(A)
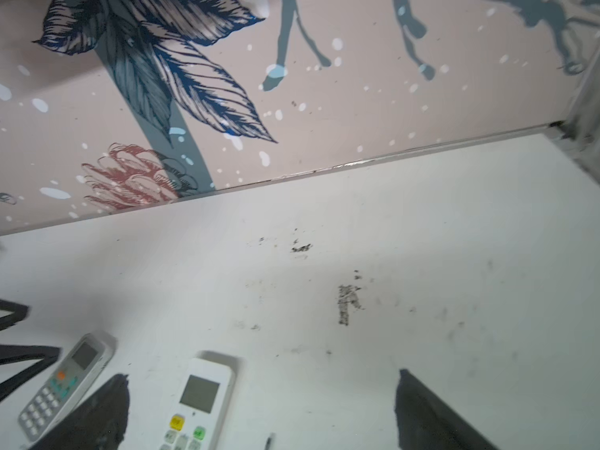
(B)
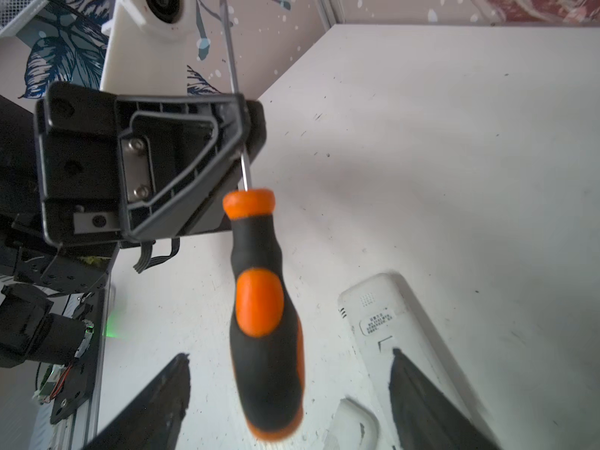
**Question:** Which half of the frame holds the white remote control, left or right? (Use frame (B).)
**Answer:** right

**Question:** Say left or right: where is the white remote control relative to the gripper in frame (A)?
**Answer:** left

